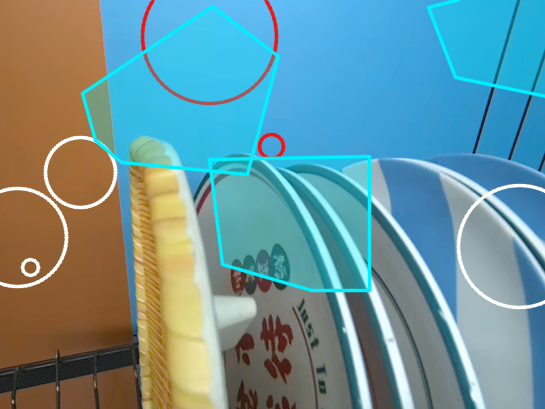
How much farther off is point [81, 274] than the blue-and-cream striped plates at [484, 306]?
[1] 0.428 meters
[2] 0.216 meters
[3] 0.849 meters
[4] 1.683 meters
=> [2] 0.216 meters
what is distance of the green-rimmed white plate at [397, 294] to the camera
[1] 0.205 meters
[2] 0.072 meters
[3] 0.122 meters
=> [3] 0.122 meters
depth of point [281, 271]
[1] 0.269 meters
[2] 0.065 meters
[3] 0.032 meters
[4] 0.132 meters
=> [4] 0.132 meters
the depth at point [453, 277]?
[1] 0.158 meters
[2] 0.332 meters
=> [1] 0.158 meters
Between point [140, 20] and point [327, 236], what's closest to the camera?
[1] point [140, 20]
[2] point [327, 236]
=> [2] point [327, 236]
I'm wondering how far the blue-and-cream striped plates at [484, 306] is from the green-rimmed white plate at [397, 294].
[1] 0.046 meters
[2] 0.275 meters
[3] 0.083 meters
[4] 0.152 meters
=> [1] 0.046 meters
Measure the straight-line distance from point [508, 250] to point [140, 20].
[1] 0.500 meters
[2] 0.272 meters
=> [2] 0.272 meters
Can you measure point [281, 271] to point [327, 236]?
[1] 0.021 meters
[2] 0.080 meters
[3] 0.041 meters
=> [1] 0.021 meters
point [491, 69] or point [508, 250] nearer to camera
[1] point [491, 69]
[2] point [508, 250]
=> [2] point [508, 250]
